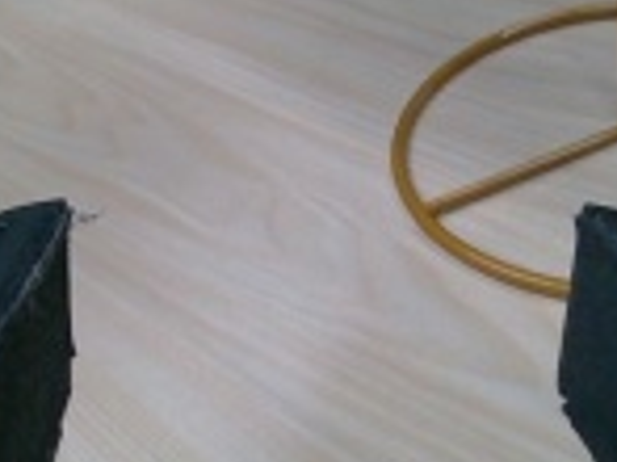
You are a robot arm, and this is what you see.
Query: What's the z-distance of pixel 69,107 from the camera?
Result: ~41.2cm.
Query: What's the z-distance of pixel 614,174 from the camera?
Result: ~30.2cm.
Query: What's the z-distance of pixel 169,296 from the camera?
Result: ~30.2cm.
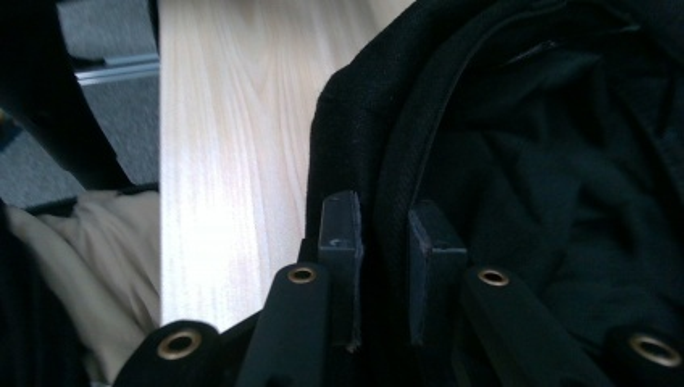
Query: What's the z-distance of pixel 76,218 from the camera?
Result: ~31.7cm.
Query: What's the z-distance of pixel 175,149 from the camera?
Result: ~22.4cm.
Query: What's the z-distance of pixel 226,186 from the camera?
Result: ~21.4cm.
